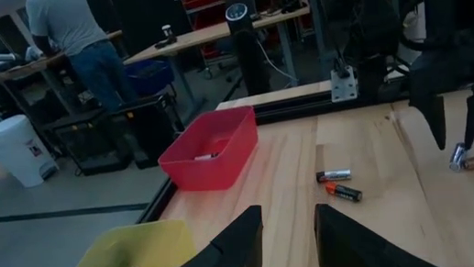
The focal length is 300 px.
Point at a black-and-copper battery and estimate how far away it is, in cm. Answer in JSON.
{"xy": [336, 189], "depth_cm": 39.7}
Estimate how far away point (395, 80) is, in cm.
58.7
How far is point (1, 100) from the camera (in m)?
3.056
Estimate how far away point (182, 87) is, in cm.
329.2
